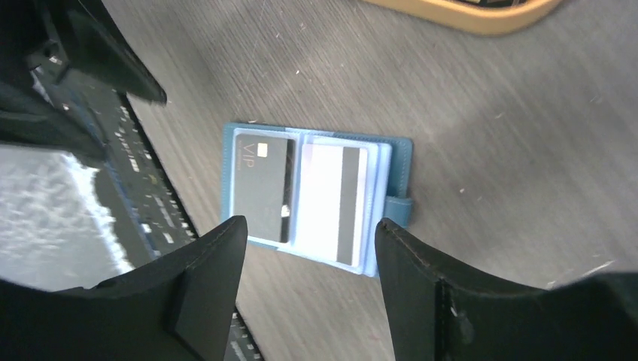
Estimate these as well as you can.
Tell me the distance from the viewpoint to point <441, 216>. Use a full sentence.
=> The camera sees point <441, 216> at a depth of 22.1 centimetres.
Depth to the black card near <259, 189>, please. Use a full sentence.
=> The z-distance from the camera to the black card near <259, 189> is 26.9 centimetres.
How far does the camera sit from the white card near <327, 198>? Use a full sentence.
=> Relative to the camera, the white card near <327, 198> sits at a depth of 24.0 centimetres.
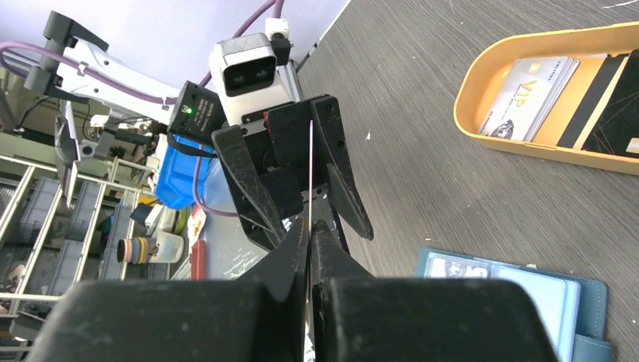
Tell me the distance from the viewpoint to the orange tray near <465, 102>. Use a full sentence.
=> The camera sees the orange tray near <465, 102> at a depth of 33.6 centimetres.
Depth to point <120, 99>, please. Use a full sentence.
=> The z-distance from the camera to point <120, 99> is 37.4 centimetres.
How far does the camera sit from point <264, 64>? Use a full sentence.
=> Relative to the camera, point <264, 64> sits at a depth of 24.2 centimetres.
